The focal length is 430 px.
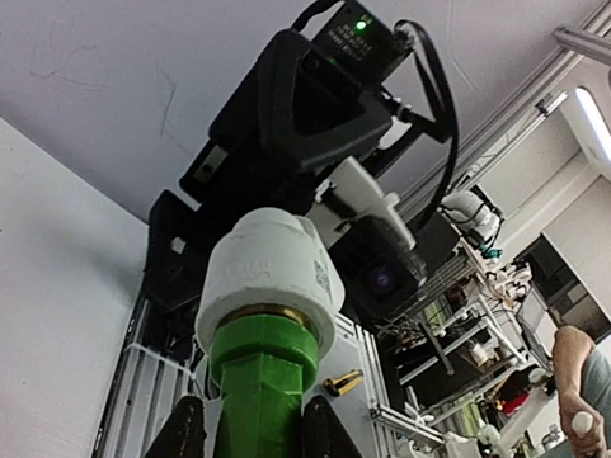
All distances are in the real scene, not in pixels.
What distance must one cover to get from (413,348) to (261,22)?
1612 mm

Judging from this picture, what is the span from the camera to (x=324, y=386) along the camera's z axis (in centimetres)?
76.0

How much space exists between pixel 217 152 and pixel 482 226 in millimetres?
1946

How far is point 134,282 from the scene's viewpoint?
23.54 inches

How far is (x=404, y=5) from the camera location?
57.1cm

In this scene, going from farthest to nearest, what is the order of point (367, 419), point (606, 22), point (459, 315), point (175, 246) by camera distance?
point (459, 315), point (367, 419), point (606, 22), point (175, 246)

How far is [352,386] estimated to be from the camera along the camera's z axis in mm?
804

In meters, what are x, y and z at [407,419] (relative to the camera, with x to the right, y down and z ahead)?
(0.222, 0.406, 0.852)

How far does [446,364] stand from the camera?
149.6 cm

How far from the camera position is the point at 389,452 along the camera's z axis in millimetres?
766

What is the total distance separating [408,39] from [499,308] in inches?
99.63

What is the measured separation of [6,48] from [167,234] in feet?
1.939

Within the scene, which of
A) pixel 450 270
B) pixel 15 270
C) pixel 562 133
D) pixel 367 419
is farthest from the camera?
pixel 562 133

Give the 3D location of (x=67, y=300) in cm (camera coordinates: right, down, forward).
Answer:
(-29.5, 9.5, 48.3)

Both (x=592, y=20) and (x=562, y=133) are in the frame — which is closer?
(x=592, y=20)

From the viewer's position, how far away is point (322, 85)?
18.5 cm

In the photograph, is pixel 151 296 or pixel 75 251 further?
pixel 75 251

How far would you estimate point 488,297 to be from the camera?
2.529 meters

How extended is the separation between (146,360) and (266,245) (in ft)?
1.529

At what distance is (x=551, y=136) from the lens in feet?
16.028

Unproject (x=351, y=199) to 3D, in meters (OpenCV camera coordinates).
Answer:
(0.025, -0.016, 0.233)

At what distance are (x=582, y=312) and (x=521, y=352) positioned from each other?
3344 millimetres

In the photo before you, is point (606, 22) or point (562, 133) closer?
point (606, 22)
